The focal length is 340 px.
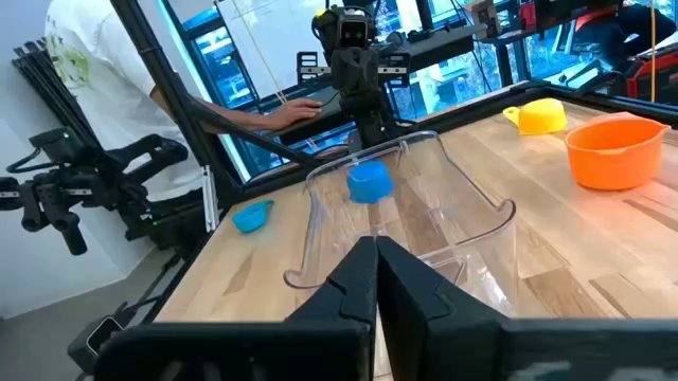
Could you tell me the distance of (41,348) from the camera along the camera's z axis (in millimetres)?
2282

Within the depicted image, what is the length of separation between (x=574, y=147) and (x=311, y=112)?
80.9 centimetres

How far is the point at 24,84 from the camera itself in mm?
2355

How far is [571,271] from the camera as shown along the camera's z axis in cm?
29.7

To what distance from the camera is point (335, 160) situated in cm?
77.6

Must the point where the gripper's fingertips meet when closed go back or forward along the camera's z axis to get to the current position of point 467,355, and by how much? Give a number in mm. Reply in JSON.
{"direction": "back", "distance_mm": 64}

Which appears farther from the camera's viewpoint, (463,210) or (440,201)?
(440,201)

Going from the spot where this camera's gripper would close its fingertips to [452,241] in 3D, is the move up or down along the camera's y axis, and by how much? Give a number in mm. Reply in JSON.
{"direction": "down", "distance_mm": 40}

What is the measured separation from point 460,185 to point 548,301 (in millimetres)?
243

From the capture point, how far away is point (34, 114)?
2355 millimetres

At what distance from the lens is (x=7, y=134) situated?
7.242 feet

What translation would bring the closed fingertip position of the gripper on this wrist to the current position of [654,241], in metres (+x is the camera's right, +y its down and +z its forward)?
(0.255, 0.025, 0.185)

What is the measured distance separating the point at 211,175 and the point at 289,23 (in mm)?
2709

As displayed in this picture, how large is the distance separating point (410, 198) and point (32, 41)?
3147mm

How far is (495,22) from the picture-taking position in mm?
2376

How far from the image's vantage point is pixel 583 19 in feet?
8.308

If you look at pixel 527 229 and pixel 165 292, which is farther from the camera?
pixel 165 292

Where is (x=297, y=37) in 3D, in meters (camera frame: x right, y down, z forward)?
(-0.441, -1.383, 3.090)

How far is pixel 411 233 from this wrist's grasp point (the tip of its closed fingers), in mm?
337

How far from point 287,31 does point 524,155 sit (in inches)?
118.38

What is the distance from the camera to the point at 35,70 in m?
2.309

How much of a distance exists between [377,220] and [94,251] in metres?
3.025

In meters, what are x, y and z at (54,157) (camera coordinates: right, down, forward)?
(-0.630, -0.073, 0.735)

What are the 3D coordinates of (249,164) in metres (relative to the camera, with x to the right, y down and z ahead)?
(-1.052, -0.289, 3.754)

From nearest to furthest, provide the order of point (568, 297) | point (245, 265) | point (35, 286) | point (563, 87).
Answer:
point (568, 297)
point (245, 265)
point (563, 87)
point (35, 286)

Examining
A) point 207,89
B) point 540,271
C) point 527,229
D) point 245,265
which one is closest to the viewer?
point 540,271

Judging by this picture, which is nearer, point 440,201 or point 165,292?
point 440,201
